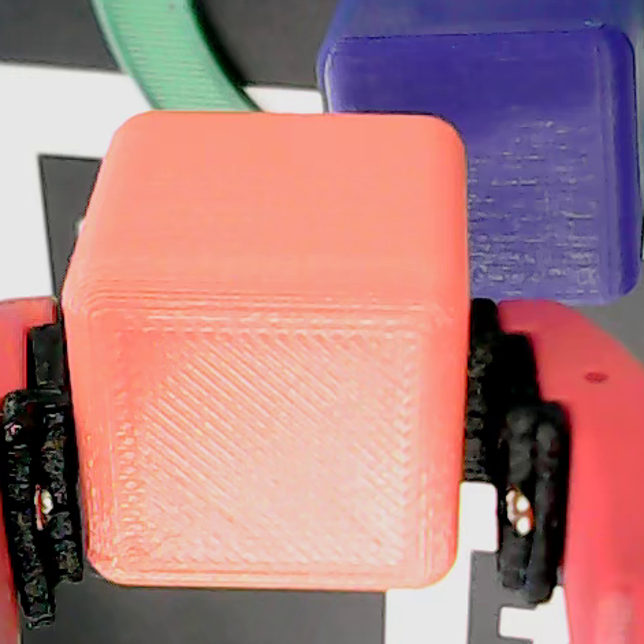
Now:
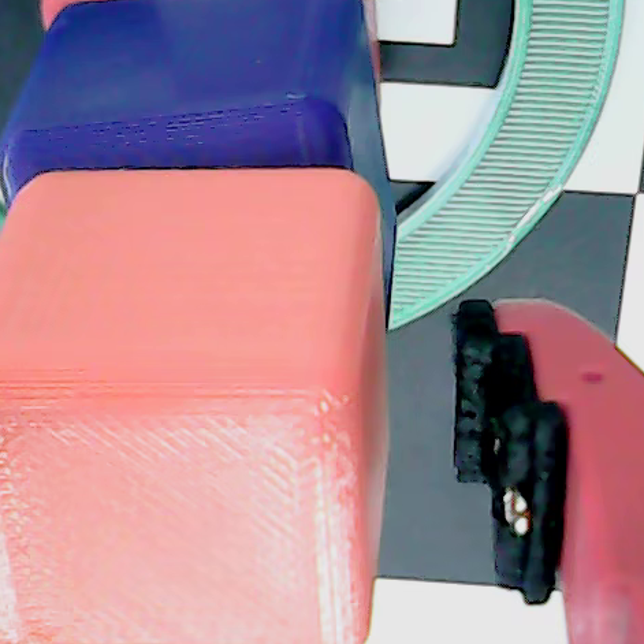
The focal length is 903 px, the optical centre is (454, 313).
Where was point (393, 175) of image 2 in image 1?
out of view
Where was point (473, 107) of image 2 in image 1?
out of view
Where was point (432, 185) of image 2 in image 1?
out of view
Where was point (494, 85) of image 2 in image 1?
out of view
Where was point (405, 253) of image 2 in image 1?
out of view
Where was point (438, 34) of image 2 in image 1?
out of view
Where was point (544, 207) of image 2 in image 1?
out of view
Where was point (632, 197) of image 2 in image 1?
out of view
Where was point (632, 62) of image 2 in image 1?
out of view
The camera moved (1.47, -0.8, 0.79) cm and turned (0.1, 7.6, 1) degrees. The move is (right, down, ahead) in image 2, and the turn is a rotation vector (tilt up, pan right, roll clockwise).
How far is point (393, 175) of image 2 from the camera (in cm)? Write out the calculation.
In image 1: out of view, so can't triangulate
Depth by eye ≈ 9.4 cm
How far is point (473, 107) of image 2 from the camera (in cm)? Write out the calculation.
In image 1: out of view, so can't triangulate
Depth by eye ≈ 9.1 cm
